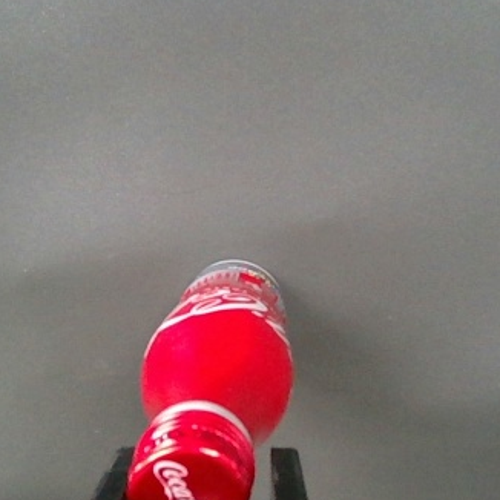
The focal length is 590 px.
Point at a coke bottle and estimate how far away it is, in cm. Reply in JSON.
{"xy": [218, 356], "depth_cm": 16.3}
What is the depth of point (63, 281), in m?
0.315
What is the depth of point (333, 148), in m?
0.295
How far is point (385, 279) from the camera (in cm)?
30.4
